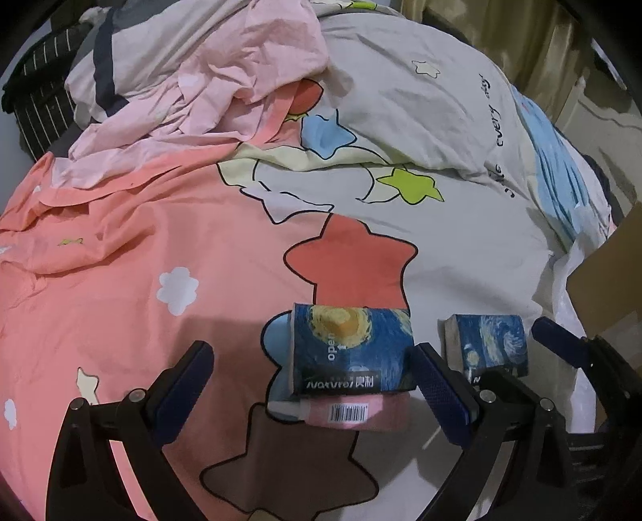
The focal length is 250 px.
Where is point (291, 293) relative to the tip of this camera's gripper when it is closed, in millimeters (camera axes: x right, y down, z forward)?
(-12, -23, 12)

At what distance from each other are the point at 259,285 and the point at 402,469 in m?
0.137

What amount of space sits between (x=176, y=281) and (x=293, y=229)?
0.268 feet

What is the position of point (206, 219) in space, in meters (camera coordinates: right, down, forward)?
(-0.073, -0.038, 0.158)

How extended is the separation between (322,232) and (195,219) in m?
0.089

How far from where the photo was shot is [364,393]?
10.3 centimetres

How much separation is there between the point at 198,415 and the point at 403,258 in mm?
151

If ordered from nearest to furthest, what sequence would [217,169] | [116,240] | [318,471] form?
[318,471]
[116,240]
[217,169]

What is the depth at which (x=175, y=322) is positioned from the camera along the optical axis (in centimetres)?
12.4

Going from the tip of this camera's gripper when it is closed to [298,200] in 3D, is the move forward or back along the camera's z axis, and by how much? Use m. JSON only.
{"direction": "forward", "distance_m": 0.049}

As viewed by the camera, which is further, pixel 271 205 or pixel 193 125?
pixel 193 125

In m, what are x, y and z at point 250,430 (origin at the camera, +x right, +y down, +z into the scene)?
(-0.031, 0.079, 0.103)

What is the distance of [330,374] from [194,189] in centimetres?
16.1

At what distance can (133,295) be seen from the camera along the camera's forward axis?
12.7 centimetres

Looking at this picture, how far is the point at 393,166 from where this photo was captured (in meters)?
0.219

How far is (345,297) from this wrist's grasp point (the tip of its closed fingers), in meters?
0.031

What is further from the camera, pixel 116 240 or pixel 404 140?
pixel 404 140

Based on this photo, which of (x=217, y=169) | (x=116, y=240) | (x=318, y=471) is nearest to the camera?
(x=318, y=471)

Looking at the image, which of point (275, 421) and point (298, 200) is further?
point (298, 200)

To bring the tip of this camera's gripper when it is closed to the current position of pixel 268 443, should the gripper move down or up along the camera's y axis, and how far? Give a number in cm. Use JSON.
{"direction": "down", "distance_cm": 5.0}

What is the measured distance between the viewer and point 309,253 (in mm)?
154

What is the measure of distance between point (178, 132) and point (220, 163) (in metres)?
0.079

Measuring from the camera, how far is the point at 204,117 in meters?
0.197

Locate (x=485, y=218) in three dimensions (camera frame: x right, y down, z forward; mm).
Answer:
(179, -57, 205)

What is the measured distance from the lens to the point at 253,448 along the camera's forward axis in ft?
0.322

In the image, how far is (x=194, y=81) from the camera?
19.0cm

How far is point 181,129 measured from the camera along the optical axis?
7.70 inches
